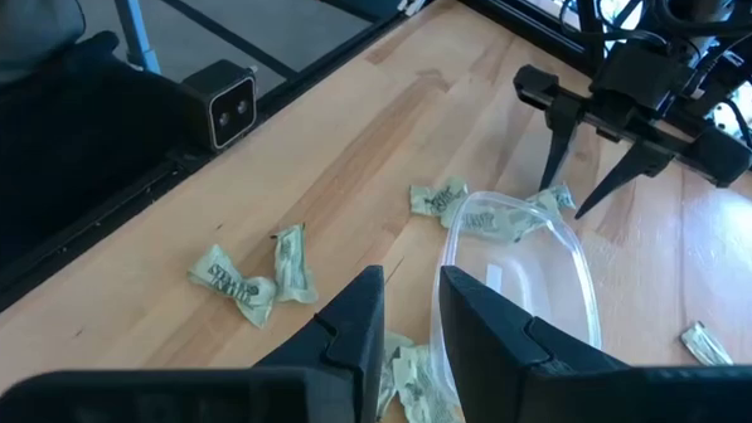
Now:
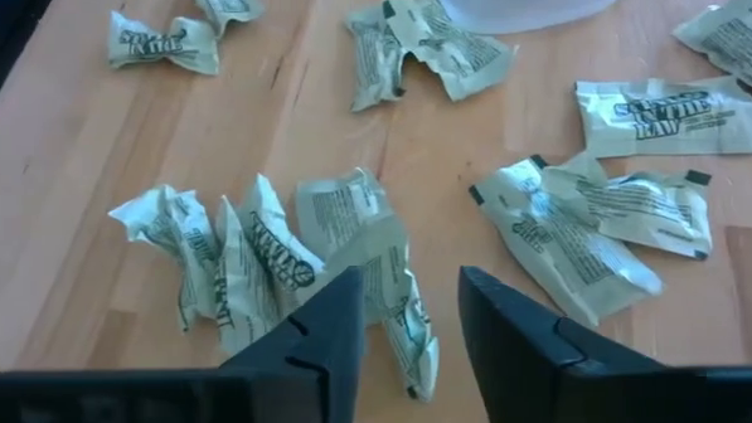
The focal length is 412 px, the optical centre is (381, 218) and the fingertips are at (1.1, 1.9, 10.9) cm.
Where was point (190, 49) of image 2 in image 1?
[254, 304]
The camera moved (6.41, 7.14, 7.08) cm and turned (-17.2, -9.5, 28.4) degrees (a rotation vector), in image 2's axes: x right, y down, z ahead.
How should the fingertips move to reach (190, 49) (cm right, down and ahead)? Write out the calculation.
In image 1: (254, 304)
Lens distortion: small
With the camera's turn undone = (254, 304) rotated by (17.2, 9.5, -28.4) degrees = (350, 214)
Disparity in y = 214 - 49 = 165 px
Pixels from centre = 214 - 218 = -4 px
Depth = (focal length * move down - pixels from centre * move ahead) / disparity = (412 * 7.14 - (-4) * 7.08) / 165 = (2941.68 - (-28.32)) / 165 = 2970 / 165 = 18.0 cm
Right of the camera = (x - centre x) * depth / focal length = (190 - 381) * 18.0 / 412 = -8.3 cm
Down from the camera = (y - centre y) * depth / focal length = (49 - 218) * 18.0 / 412 = -7.4 cm
Offset = (right, down, depth) - fingertips = (-8.3, -7.4, 18.0) - (1.1, 1.9, 10.9) = (-9.4, -9.3, 7.1) cm
Would closing now pinch that exact spot? no
